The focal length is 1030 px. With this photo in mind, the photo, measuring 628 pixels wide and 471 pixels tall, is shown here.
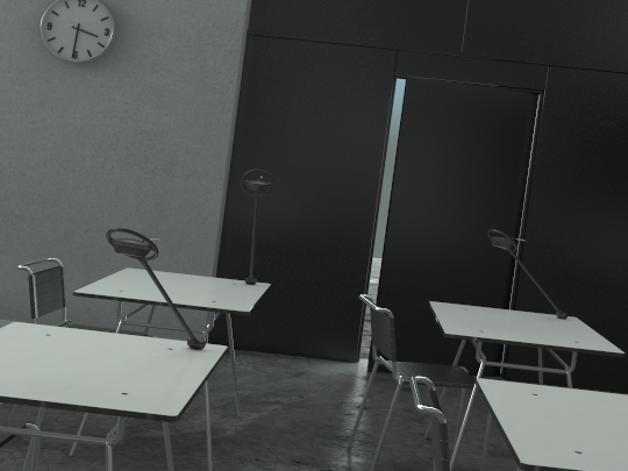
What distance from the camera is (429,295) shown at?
6.36 metres

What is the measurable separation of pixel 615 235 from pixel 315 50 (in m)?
2.19

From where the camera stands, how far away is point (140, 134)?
20.5ft

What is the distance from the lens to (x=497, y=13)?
6.32m

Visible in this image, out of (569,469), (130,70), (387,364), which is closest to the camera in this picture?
(569,469)

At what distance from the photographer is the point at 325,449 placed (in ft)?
15.1

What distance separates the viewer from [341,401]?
5507mm

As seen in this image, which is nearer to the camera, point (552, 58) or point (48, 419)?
point (48, 419)

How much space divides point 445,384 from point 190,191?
8.30 feet

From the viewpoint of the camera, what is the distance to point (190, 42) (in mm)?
6209

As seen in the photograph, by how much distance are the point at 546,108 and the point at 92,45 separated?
2.80m

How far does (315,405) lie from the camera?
17.6ft

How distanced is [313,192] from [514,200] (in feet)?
4.14

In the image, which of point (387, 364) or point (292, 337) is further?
point (292, 337)

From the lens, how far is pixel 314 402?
5423mm

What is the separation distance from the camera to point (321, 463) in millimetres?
4405

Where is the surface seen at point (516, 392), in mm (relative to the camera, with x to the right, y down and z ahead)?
(603, 465, 3088)

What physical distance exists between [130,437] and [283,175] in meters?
2.41

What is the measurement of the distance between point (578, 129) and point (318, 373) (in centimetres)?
220

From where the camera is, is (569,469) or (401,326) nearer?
(569,469)

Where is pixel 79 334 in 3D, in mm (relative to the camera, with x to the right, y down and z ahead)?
(-734, 309, 3254)

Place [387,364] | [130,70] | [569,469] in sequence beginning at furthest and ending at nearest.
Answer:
[130,70], [387,364], [569,469]

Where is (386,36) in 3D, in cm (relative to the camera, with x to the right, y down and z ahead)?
(45, -124, 635)
